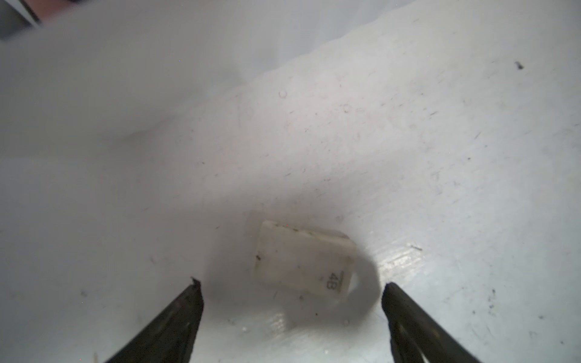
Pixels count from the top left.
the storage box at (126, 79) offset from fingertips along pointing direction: 0.039 m
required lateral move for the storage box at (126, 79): Left
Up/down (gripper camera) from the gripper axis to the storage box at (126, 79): Up
